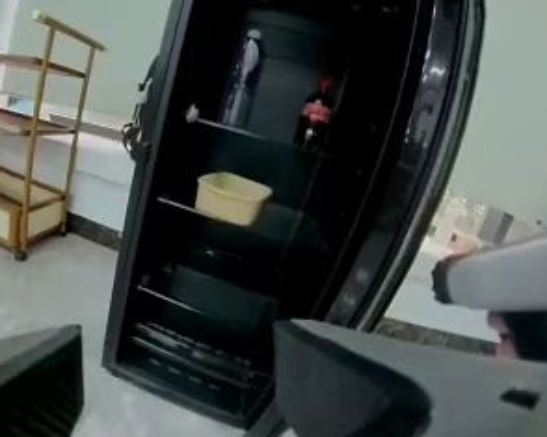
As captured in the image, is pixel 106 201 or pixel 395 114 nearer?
pixel 395 114

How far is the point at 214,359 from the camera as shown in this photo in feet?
2.125

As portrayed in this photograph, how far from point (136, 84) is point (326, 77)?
80.4 cm

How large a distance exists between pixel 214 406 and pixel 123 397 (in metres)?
0.207

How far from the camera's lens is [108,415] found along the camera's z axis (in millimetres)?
466

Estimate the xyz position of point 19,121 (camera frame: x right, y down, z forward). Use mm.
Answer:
(-843, -328, 658)

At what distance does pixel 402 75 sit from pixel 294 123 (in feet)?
1.091

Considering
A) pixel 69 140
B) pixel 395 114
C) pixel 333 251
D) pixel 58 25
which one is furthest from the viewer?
pixel 69 140

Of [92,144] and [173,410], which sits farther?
[92,144]

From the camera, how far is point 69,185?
35.55 inches

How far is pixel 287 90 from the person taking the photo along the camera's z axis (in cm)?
64.8

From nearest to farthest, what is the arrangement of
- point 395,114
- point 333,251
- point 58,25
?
point 395,114, point 333,251, point 58,25

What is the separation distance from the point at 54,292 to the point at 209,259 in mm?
513

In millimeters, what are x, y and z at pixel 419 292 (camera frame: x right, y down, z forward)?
(580, 291, 1108)

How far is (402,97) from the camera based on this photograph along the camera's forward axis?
36.6cm

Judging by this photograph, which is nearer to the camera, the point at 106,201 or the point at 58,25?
the point at 58,25

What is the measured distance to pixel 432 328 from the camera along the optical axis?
3.853 ft

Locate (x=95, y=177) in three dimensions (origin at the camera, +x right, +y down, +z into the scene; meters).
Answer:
(-0.667, -0.152, 0.911)

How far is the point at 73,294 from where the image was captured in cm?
71.7

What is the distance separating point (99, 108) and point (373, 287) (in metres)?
1.218

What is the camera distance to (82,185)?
91.8cm

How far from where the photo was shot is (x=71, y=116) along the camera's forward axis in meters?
1.043

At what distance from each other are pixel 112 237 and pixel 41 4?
1198 mm
